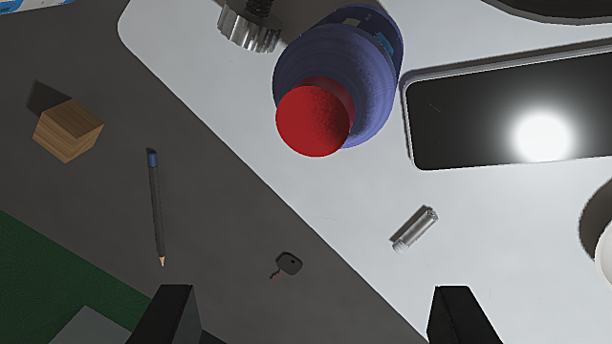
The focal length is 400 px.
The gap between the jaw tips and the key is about 23.9 cm.
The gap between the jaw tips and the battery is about 18.9 cm.
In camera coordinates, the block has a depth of 31.4 cm.
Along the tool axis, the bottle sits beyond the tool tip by 6.6 cm.
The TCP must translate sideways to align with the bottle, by 0.9 cm right.
